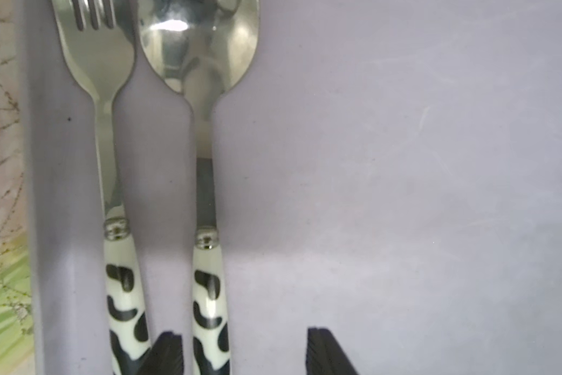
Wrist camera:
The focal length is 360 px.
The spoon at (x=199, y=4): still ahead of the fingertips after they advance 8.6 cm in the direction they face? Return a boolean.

false

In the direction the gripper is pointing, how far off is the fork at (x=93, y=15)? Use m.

approximately 0.061 m

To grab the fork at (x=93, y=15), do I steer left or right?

left

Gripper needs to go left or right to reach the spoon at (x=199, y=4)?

left

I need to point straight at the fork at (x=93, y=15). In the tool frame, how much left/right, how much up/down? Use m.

0.050 m to the left; 0.070 m up

